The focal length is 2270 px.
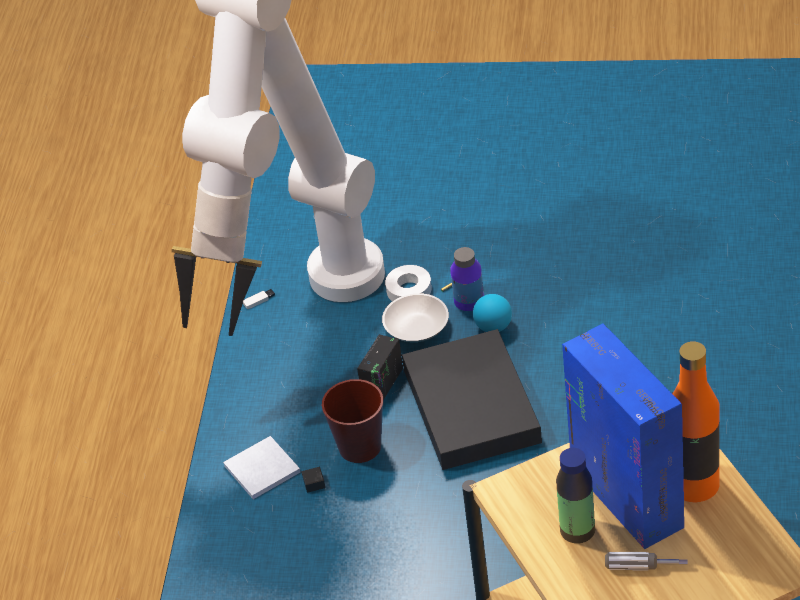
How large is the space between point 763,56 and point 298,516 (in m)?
1.973

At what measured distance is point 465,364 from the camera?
10.506ft

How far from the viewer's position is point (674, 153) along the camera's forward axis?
138.94 inches

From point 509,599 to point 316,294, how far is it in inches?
26.13

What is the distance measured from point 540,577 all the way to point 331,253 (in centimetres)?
81.4

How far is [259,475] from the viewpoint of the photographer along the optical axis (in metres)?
3.126

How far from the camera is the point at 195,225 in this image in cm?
299.0

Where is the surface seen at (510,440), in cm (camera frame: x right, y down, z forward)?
(15.1, 19.3, 310.6)

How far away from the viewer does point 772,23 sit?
186.10 inches

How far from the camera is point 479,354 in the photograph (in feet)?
10.543

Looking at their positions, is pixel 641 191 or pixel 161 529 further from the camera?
pixel 161 529

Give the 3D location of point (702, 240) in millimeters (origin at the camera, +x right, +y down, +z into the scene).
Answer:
(451, -89, 3383)

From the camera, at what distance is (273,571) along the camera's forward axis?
9.888 feet

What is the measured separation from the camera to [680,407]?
2549mm

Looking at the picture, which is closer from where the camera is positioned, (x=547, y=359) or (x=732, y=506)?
(x=732, y=506)

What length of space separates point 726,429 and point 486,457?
33.2 centimetres

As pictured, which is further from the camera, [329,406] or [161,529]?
[161,529]

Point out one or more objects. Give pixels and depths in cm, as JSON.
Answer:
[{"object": "tile", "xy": [261, 467], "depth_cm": 313.7}, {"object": "ball", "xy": [492, 313], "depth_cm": 324.9}]
